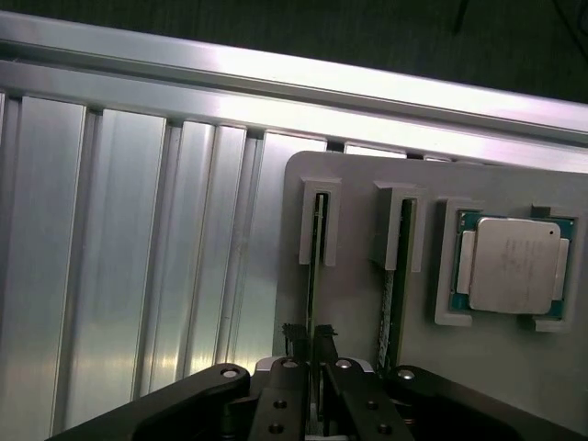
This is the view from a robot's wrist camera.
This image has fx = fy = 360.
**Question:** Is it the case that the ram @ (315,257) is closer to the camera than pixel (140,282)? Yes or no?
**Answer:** Yes

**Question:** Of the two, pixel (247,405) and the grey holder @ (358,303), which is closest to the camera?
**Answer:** Pixel (247,405)

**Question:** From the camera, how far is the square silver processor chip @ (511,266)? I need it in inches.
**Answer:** 6.4 in

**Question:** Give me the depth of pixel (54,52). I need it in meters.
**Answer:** 0.172 m

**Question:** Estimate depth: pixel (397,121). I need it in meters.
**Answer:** 0.179 m

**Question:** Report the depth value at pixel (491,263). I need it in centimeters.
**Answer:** 16.1 cm

